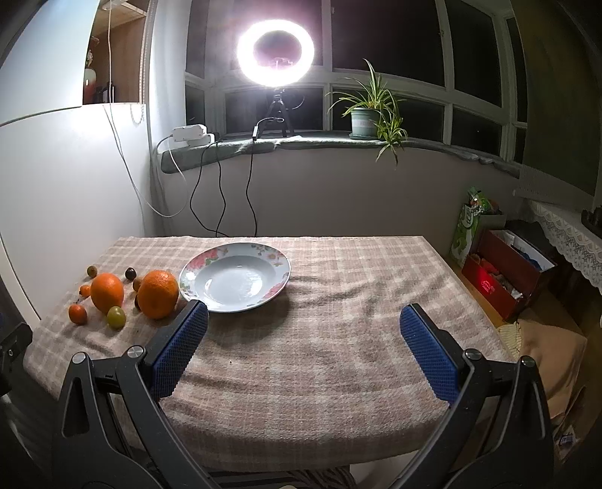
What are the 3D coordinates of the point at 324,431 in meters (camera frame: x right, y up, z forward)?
(0.020, -0.180, 0.158)

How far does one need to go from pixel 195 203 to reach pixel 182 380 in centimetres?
64.9

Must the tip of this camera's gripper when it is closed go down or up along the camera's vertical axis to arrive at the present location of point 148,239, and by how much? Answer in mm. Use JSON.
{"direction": "up", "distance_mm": 33}

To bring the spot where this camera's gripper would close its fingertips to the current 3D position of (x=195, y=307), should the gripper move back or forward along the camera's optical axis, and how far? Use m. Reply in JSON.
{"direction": "back", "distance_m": 0.034}

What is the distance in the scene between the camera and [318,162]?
70.4cm

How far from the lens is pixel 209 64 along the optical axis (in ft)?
3.528

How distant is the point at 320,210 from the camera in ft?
2.551

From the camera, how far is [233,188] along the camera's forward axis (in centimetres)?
72.1

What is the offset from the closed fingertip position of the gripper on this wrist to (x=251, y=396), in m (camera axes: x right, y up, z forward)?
(-0.053, -0.126, 0.062)

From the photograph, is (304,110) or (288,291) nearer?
(288,291)

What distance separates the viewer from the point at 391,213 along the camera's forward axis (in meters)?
0.785

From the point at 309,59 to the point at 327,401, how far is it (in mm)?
923

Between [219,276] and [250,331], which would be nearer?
[250,331]

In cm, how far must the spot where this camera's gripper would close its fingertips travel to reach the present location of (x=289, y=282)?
24.6

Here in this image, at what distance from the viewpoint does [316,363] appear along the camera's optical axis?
23.3 centimetres

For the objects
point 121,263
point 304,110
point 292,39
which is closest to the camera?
point 121,263

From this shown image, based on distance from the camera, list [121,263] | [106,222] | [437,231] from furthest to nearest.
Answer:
[437,231]
[106,222]
[121,263]

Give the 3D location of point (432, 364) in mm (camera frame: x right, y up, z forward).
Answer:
(50, -49, 69)

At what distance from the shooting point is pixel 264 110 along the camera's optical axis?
4.369ft

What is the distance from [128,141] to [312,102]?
113.0 centimetres

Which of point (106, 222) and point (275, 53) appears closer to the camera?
point (106, 222)

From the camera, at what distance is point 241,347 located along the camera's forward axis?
24.9 centimetres

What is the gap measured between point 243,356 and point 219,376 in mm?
40

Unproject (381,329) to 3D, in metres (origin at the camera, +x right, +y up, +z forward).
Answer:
(0.103, -0.120, 0.273)

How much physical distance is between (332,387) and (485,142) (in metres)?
2.072

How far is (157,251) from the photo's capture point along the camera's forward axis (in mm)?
455
